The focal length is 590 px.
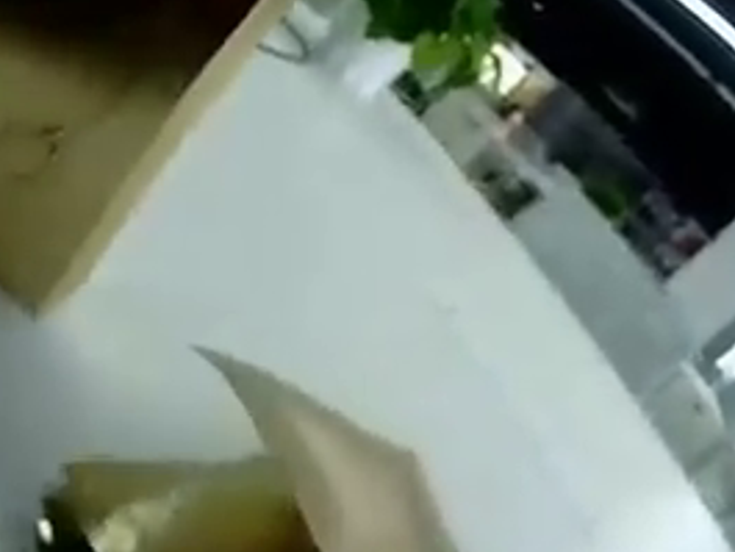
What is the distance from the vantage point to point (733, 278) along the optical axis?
15.670 ft

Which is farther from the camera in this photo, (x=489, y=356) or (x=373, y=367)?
(x=489, y=356)

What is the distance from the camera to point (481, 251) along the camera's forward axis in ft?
2.687

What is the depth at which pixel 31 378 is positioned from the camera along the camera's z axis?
0.578ft

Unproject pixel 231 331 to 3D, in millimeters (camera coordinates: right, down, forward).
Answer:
(-66, 27, 281)

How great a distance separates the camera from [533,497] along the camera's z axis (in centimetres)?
40.0

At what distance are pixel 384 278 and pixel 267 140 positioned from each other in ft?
0.544

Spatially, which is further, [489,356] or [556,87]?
[556,87]

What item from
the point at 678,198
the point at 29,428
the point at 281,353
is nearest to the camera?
the point at 29,428

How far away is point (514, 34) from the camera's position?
5202 millimetres

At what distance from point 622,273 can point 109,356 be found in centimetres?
110.0

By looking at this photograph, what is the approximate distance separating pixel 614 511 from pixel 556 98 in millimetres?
5323

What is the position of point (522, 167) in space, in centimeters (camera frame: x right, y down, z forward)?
(102.2, -72.0, 375.2)

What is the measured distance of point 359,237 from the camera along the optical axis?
501 mm

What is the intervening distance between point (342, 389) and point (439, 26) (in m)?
0.692

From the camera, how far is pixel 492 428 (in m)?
0.427

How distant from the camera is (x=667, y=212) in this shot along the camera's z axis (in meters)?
5.024
